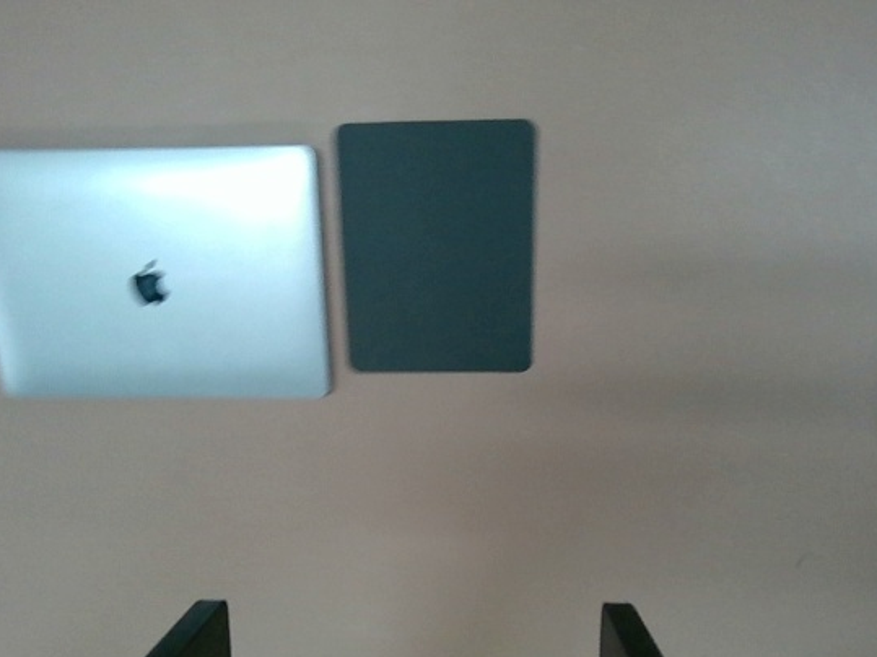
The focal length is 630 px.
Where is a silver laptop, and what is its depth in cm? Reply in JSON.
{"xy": [143, 272], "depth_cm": 54.0}
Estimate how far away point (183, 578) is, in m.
0.638
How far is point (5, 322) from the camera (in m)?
0.560
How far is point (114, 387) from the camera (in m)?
0.574
